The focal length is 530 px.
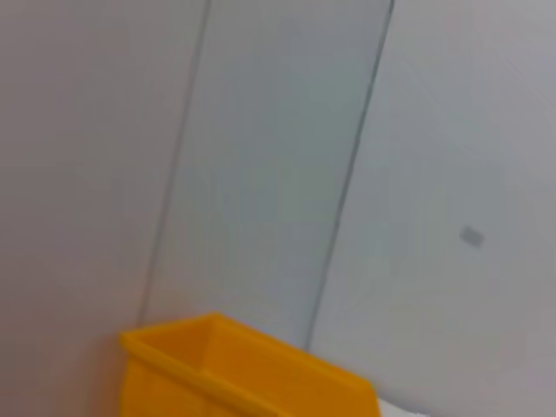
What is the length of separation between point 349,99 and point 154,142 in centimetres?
40.0

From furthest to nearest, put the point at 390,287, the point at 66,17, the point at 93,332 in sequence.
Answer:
the point at 390,287 → the point at 93,332 → the point at 66,17

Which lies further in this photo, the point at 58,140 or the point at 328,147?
the point at 328,147

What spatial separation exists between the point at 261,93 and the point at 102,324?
29.1cm

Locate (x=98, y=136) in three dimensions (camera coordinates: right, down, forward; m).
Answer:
(-0.135, -0.058, 0.413)

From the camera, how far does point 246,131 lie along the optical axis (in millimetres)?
575

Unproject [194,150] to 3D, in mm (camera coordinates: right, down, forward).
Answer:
(-75, -58, 509)

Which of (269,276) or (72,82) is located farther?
(269,276)

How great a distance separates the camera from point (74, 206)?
408 millimetres

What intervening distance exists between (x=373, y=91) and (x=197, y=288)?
1.426 ft

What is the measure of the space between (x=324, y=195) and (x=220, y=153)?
283 mm

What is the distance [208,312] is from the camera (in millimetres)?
596

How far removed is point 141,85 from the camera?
436 millimetres

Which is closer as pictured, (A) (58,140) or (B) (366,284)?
(A) (58,140)

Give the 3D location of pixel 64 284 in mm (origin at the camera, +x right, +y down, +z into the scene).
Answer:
(-162, 58, 417)

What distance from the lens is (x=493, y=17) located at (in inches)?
29.08

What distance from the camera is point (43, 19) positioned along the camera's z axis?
357 millimetres

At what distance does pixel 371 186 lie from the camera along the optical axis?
0.816 meters

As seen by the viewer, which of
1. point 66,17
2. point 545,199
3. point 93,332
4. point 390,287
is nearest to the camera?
point 66,17

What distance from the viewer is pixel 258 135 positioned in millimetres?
598

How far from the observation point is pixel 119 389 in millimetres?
496

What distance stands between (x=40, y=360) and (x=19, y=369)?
0.017 meters

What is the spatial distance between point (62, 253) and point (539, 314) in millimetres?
597
